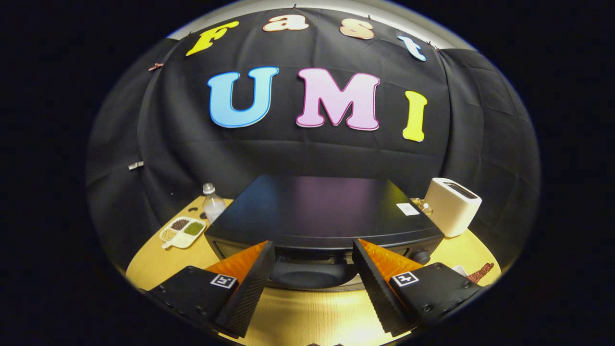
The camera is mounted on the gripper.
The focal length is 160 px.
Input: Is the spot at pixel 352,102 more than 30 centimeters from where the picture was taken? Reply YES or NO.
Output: YES
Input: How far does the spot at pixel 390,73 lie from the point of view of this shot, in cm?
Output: 53.1 centimeters
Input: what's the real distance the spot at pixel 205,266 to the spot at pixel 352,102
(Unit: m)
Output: 0.819 meters
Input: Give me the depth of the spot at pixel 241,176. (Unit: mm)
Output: 642 millimeters
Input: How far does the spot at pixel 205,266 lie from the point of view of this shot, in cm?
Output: 24.4 centimeters
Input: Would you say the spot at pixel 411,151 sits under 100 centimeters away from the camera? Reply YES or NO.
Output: YES
